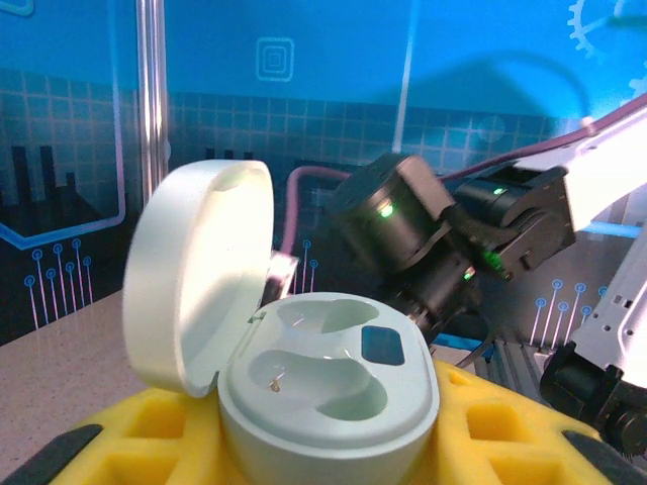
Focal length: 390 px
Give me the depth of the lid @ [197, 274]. Its depth is about 0.076 meters.
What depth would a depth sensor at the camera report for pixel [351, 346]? It's roughly 0.076 meters from the lens.
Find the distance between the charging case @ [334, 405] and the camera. It's 0.067 meters away.
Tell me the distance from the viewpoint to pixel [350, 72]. Somewhere near 0.703 meters.
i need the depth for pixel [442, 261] Its depth is about 0.277 meters.
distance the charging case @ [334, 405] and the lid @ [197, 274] The distance is about 0.035 meters.
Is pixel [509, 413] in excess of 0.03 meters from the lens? Yes
